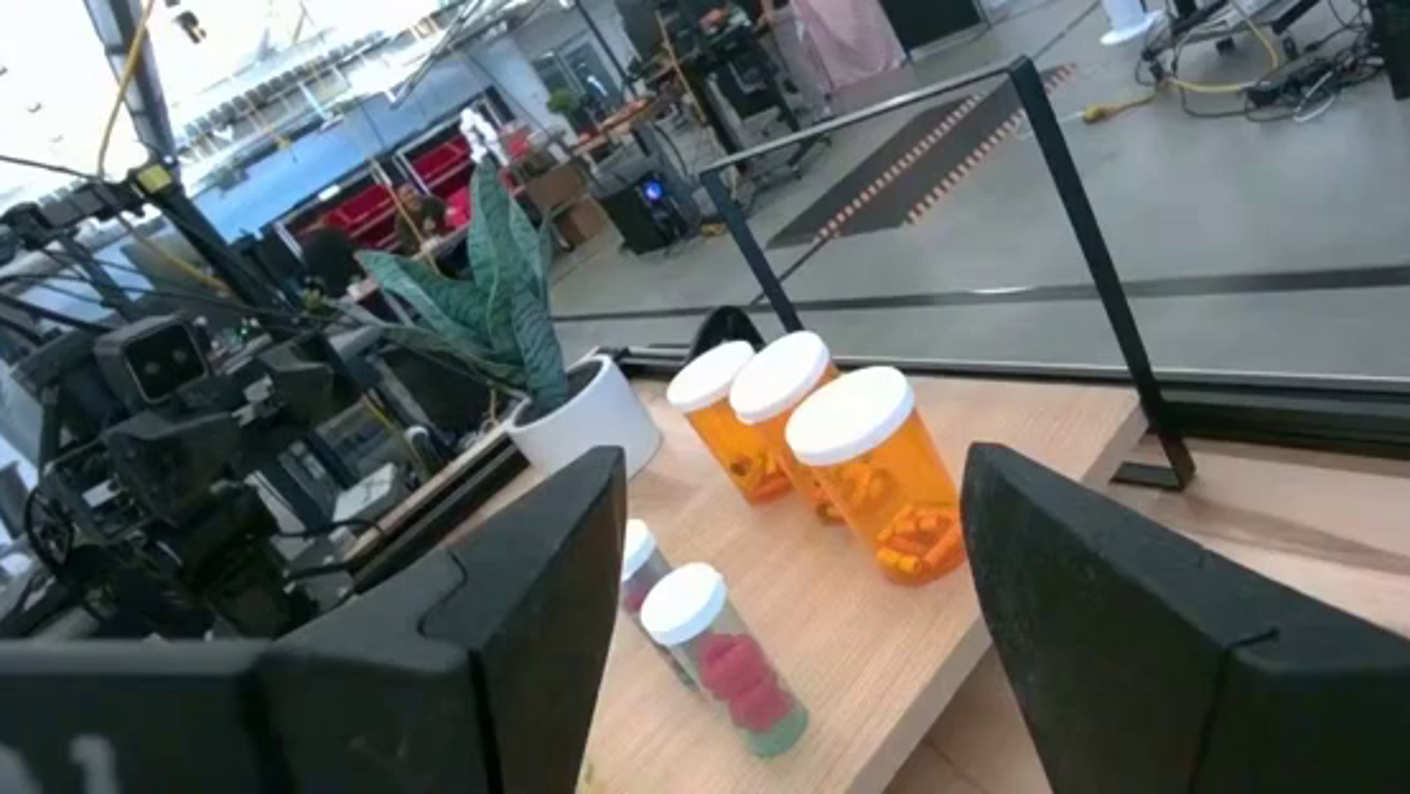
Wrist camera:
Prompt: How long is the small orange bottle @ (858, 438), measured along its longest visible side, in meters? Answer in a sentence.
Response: The overall length of the small orange bottle @ (858, 438) works out to 0.079 m.

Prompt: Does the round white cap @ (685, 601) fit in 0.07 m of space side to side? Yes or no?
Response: yes

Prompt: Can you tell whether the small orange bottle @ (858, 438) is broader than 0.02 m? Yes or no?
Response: yes

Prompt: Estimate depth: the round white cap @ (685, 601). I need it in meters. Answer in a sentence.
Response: The distance from the camera to the round white cap @ (685, 601) comes out to 0.250 m.

